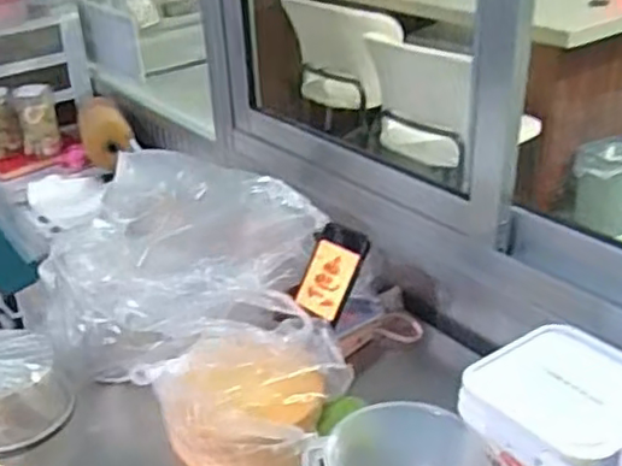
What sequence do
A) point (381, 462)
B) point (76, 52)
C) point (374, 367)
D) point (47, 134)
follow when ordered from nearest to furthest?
point (381, 462) → point (374, 367) → point (47, 134) → point (76, 52)

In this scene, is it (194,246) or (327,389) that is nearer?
(327,389)

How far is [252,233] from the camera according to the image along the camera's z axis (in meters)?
0.993

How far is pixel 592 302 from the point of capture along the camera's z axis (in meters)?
0.923

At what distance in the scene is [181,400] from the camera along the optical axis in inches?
32.59

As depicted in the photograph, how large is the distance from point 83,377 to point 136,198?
0.262 metres

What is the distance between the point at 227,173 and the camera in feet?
3.360

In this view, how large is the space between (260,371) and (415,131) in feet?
5.823

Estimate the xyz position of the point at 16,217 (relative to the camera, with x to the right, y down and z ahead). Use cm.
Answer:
(-57.9, -3.0, 149.6)

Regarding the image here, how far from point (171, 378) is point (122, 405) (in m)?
0.190

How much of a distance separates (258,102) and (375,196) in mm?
312

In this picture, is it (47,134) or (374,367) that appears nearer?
(374,367)

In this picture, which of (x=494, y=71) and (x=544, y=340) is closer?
(x=544, y=340)

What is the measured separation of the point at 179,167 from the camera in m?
1.054

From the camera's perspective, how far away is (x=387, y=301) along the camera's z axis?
111.8 cm

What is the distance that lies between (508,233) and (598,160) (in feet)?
6.246

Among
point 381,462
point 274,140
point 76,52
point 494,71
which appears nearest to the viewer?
point 381,462

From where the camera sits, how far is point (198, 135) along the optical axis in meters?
1.507

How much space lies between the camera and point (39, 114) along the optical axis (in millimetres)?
1607

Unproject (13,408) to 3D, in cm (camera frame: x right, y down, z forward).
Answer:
(-35.0, 20.7, 87.4)

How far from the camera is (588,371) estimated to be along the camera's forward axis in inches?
30.04

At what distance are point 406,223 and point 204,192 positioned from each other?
28.8 cm

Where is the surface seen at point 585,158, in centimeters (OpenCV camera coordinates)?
(95.9, -25.5, 276.4)
